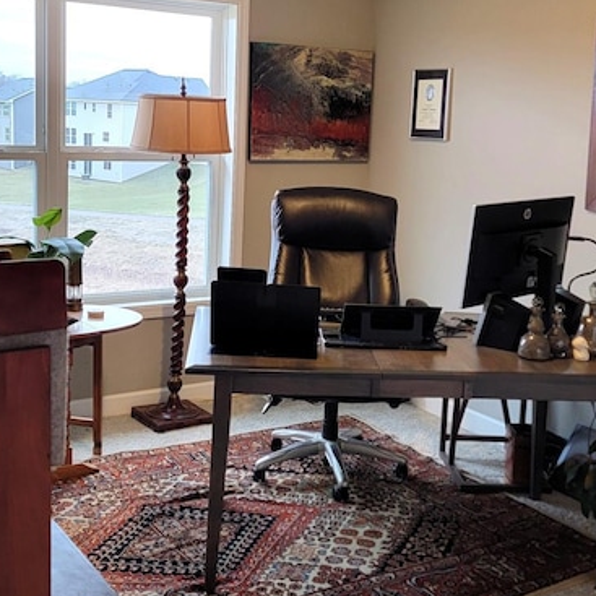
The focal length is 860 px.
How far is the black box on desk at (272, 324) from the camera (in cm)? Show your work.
Endpoints: (210, 319), (320, 319)
Real size ≈ 35.3 cm
Size in pixels = 320 - 210 = 110 px
Depth = focal length * real size / size in pixels = 860 * 35.3 / 110 = 276.0 cm
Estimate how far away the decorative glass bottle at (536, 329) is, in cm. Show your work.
Endpoints: (540, 299), (530, 361)
Real size ≈ 21.4 cm
Size in pixels = sqrt((540 - 530)^2 + (361 - 299)^2) = 63 px
Depth = focal length * real size / size in pixels = 860 * 21.4 / 63 = 292.1 cm
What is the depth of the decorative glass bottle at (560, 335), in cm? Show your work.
Endpoints: (556, 304), (564, 359)
Real size ≈ 19.5 cm
Size in pixels = sqrt((564 - 556)^2 + (359 - 304)^2) = 56 px
Depth = focal length * real size / size in pixels = 860 * 19.5 / 56 = 299.5 cm
